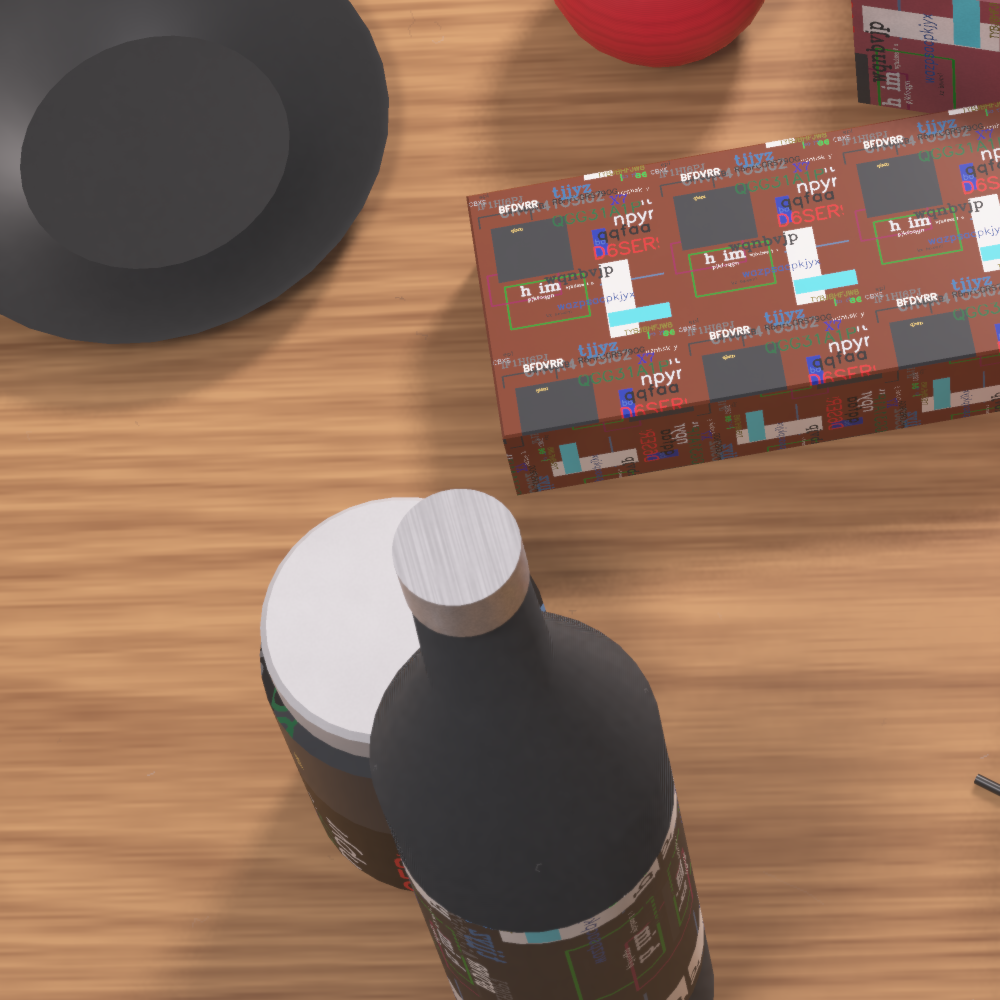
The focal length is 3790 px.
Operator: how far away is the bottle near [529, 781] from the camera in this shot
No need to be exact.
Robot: 0.93 m
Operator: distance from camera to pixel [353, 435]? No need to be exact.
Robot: 1.23 m
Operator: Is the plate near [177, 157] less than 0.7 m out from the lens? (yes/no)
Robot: no
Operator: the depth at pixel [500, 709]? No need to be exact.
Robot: 0.92 m
